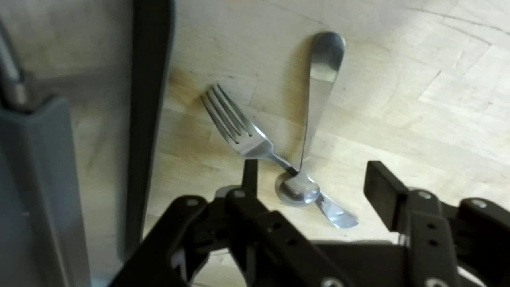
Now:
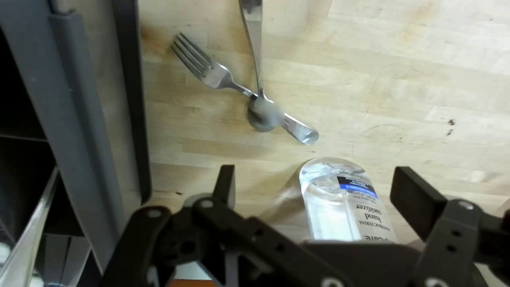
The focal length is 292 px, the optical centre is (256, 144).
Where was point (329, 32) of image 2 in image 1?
[413, 117]
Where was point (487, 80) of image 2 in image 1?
out of view
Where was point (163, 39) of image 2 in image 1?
[194, 87]
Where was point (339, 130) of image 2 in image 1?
hidden
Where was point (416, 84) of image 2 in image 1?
[498, 191]
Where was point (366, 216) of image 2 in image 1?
out of view
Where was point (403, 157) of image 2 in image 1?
hidden
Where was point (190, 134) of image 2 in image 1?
[200, 193]
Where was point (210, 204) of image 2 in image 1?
on the gripper
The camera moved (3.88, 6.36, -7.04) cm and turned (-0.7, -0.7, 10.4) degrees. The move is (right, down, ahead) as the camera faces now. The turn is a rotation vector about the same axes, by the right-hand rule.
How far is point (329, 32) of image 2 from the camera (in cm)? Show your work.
Same point in image 1: (413, 117)
Lens distortion: small
Corrected for the turn = (413, 117) rotated by (0.7, 0.7, -10.4) degrees = (410, 85)
Shift in x = 410 - 329 = 81 px
Pixels from centre = 410 - 256 = 154 px
Depth = (focal length * move right - pixels from centre * move ahead) / shift = (292 * 3.88 - 154 * (-7.04)) / 81 = (1132.96 - (-1084.16)) / 81 = 2217.12 / 81 = 27.4 cm
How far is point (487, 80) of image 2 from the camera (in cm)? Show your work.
Same point in image 1: out of view, so can't triangulate
Depth by eye ≈ 31.6 cm
